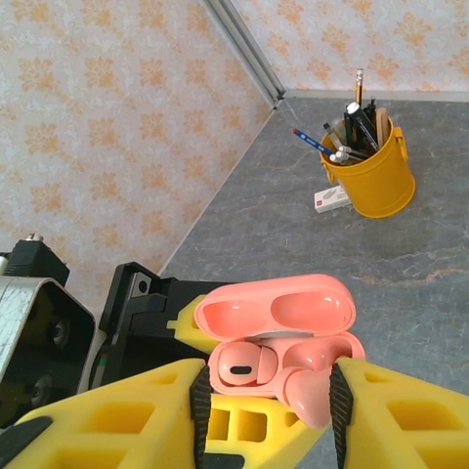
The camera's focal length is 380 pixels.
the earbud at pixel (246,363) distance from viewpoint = 5 inches
